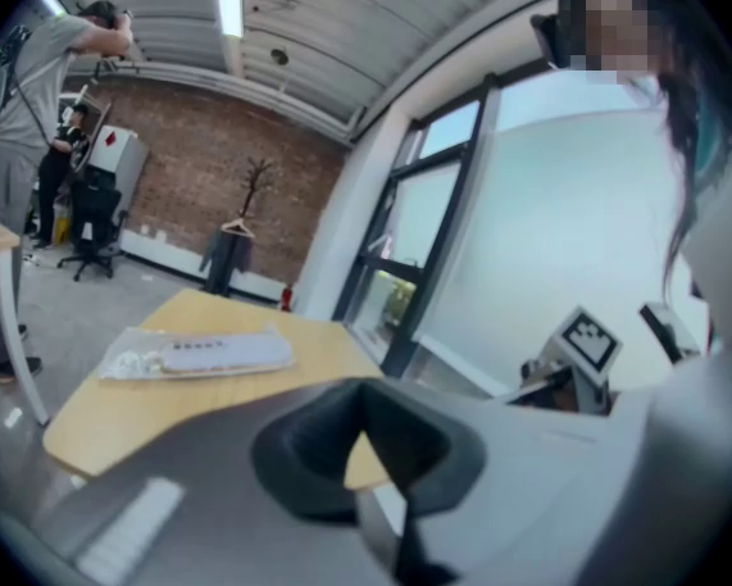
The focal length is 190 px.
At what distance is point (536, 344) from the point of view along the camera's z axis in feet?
1.81

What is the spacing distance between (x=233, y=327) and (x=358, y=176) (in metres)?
1.66

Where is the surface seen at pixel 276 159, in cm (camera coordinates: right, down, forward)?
(-118.2, -175.8, 207.4)

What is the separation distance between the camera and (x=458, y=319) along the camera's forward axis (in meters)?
0.87

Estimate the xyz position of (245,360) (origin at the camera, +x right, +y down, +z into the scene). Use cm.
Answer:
(-23.0, 13.3, 32.5)

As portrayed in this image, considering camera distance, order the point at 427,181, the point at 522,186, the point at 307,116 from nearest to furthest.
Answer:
1. the point at 522,186
2. the point at 427,181
3. the point at 307,116

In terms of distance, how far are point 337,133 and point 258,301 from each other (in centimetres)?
252.3

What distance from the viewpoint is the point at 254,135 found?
185.0cm

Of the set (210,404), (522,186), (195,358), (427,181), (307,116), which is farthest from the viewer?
(307,116)

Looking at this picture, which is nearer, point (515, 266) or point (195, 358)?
point (195, 358)

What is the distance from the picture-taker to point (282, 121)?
6.312 ft

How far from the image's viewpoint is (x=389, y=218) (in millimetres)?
1713

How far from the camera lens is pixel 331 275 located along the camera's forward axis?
5.544 feet

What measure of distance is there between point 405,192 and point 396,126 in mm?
744

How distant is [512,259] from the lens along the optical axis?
27.63 inches

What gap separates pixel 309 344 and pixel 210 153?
9.470ft

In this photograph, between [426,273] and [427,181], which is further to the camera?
[427,181]

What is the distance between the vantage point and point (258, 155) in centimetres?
196.6

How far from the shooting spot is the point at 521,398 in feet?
0.42

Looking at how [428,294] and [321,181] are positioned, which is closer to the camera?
[428,294]

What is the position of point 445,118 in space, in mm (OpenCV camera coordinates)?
(729, -1552, 1285)

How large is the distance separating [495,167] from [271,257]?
8.460 feet

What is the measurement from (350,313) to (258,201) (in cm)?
189.3
